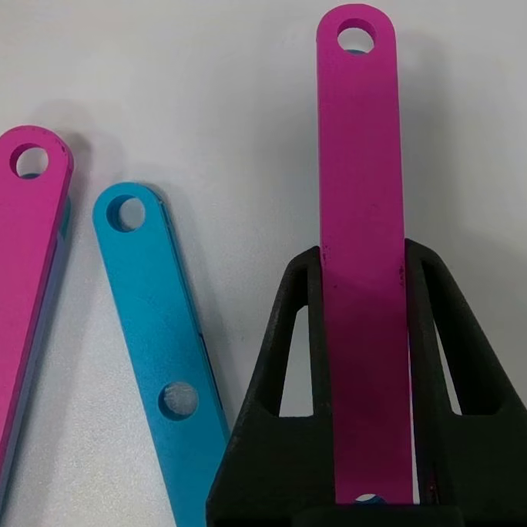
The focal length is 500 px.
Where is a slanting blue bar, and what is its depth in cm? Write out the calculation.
Position in the image: (166, 347)
Edges: (135, 373), (206, 353)
Apparent size = sqrt((206 - 135)^2 + (373 - 353)^2) = 74 px
True size: about 1.9 cm
Depth = focal length * true size / apparent size = 500 * 1.9 / 74 = 12.8 cm
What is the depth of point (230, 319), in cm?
13.8
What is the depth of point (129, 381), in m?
0.136
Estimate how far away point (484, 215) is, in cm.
14.4
